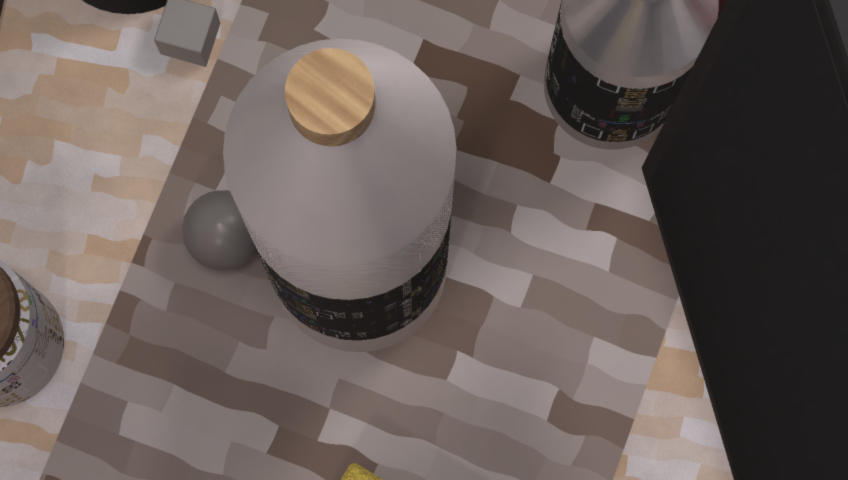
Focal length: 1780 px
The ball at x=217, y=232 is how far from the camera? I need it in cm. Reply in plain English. It's roughly 86.3 cm from the lens.
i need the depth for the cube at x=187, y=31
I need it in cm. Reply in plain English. Around 90.1 cm.
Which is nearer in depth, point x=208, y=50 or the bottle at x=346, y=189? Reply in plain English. The bottle at x=346, y=189 is the nearer one.
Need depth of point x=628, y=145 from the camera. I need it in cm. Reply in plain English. I'd say 90.8 cm.
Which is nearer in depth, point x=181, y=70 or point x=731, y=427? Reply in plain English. Point x=731, y=427, by the look of it.
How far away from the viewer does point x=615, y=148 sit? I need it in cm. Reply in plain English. Depth: 91.1 cm.
